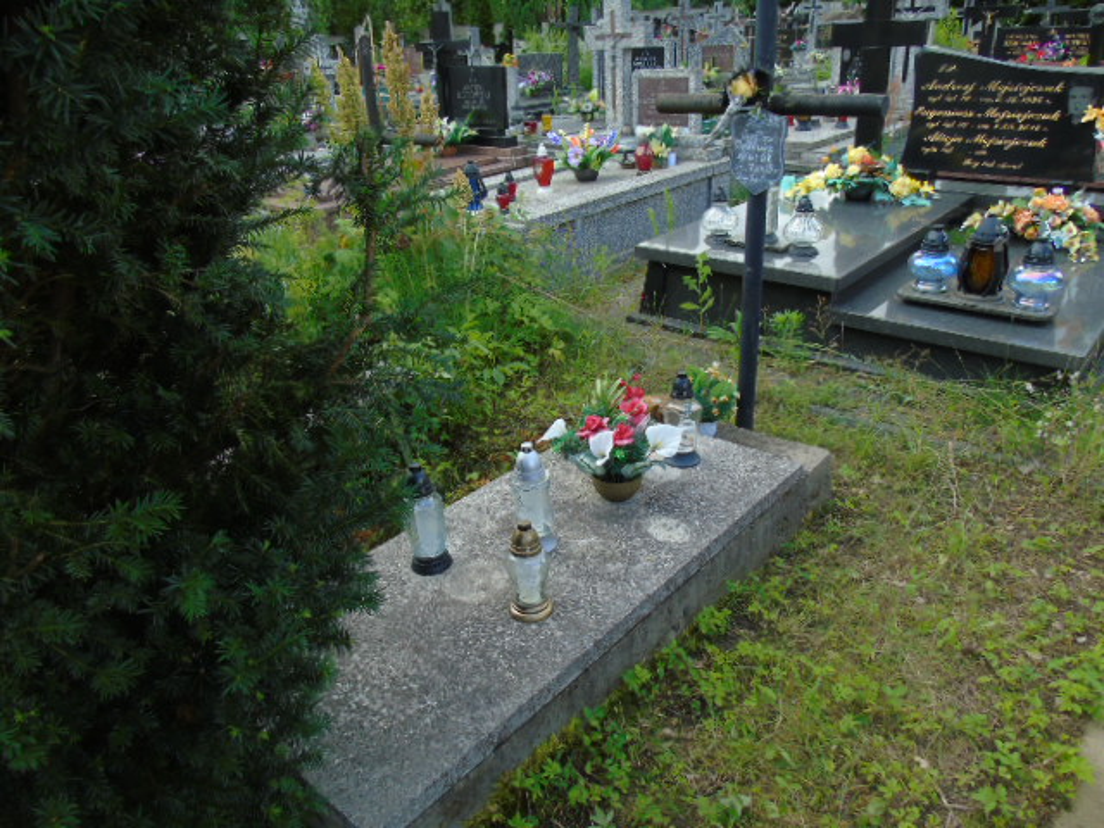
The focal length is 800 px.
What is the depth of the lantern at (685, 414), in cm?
240.9
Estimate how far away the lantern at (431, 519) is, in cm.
200.8
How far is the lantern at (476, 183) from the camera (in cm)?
471.2
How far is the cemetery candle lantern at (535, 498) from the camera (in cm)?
199.9
